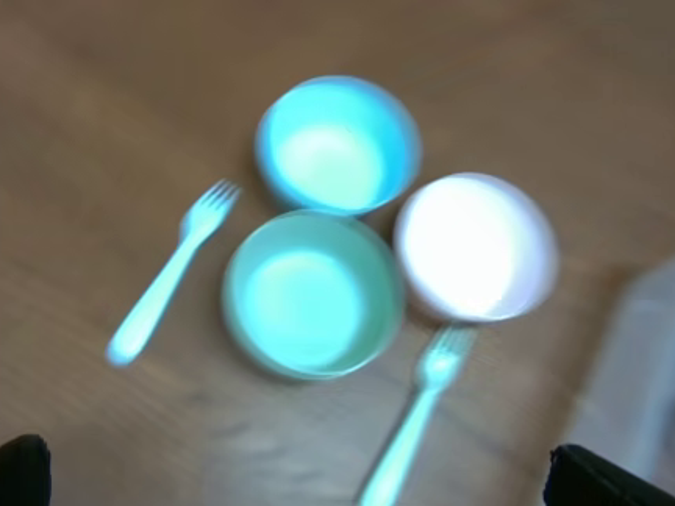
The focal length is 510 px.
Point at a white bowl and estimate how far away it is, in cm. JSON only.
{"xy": [477, 250], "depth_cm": 42.8}
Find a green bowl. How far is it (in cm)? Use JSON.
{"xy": [313, 299], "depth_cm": 39.3}
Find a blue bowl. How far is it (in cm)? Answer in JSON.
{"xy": [338, 138], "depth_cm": 44.5}
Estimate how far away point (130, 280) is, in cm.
37.6
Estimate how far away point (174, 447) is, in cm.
34.3
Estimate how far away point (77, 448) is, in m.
0.332
